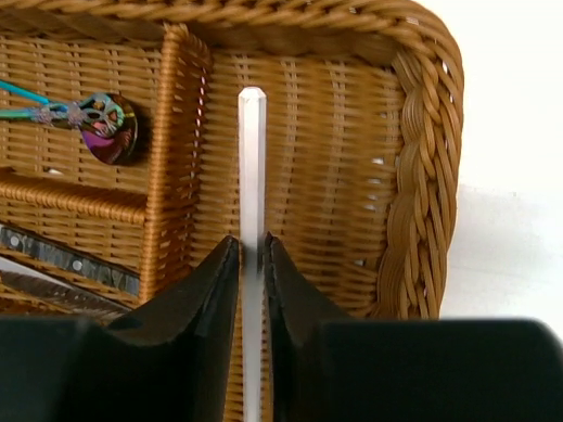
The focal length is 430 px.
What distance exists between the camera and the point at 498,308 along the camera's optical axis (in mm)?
231

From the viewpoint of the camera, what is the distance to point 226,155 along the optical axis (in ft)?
0.785

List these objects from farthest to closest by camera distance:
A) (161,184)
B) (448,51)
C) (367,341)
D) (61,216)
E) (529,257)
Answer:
(61,216) > (529,257) > (161,184) > (448,51) > (367,341)

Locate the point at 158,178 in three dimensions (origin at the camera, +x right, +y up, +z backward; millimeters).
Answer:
(-56, 15, -191)

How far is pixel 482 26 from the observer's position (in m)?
0.214

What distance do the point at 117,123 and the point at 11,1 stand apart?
75mm

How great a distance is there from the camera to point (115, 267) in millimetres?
253

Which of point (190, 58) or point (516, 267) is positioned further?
point (516, 267)

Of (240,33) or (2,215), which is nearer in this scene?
(240,33)

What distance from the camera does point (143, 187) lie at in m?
0.250

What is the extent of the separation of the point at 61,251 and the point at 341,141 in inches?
7.09

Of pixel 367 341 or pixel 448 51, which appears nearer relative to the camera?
pixel 367 341

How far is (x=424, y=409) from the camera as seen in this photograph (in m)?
0.031

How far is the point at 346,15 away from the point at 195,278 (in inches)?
4.97

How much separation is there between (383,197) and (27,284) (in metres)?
0.226

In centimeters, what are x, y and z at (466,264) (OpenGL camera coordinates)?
(9.9, -2.8, -23.1)

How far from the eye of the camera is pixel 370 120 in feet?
0.732

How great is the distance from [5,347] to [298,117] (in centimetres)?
21.0

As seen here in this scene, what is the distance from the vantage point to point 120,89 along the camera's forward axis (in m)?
0.245

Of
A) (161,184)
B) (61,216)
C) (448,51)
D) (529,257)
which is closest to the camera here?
(448,51)

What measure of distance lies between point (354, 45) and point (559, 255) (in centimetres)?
15.1

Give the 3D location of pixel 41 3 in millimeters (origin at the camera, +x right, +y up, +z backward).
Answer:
(-113, 98, -192)

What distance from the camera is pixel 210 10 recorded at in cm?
17.9
